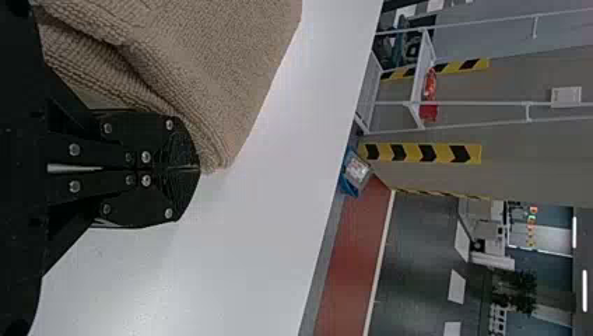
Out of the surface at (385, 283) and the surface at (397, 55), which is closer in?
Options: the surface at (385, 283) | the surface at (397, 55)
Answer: the surface at (397, 55)
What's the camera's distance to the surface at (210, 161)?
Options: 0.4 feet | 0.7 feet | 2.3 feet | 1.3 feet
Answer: 0.7 feet
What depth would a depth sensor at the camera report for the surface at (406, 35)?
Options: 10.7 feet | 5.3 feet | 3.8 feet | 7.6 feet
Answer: 7.6 feet
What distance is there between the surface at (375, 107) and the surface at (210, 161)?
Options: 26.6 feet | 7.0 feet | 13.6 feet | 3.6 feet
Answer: 7.0 feet
